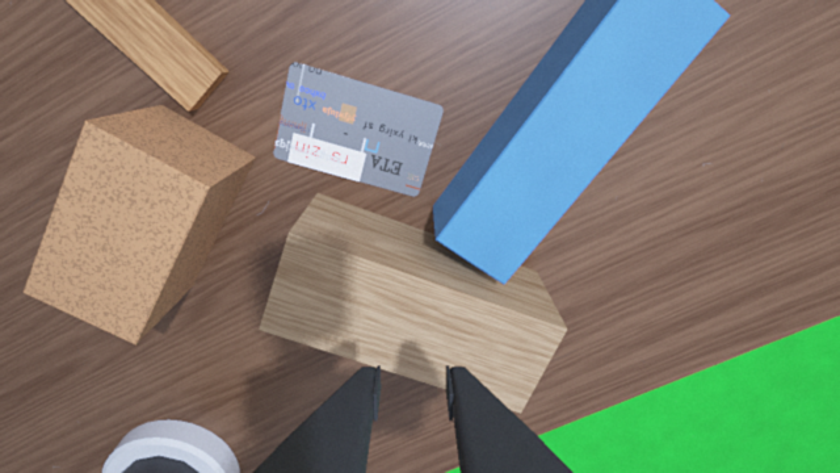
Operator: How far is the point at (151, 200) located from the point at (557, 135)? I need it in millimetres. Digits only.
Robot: 184
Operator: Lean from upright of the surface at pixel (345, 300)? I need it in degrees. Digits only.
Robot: 90
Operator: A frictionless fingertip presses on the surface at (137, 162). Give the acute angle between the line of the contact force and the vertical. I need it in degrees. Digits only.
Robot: 0
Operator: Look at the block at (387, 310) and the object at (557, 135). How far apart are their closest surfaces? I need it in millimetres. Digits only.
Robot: 6
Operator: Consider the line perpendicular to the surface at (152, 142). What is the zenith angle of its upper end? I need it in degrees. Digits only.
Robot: 90
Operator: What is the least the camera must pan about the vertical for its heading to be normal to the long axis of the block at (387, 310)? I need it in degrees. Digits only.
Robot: 21
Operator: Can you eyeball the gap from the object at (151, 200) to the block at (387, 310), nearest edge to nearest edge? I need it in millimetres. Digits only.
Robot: 40
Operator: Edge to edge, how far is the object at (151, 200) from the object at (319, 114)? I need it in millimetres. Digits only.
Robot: 11
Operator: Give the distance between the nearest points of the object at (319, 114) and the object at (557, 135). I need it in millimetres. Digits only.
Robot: 11
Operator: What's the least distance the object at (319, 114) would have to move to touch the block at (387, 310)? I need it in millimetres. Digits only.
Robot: 14
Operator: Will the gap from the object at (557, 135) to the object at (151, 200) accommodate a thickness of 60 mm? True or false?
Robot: True
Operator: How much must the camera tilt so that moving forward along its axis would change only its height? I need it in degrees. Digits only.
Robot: 20
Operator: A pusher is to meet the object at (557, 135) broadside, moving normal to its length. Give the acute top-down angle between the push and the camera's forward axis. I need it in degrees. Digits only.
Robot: 55
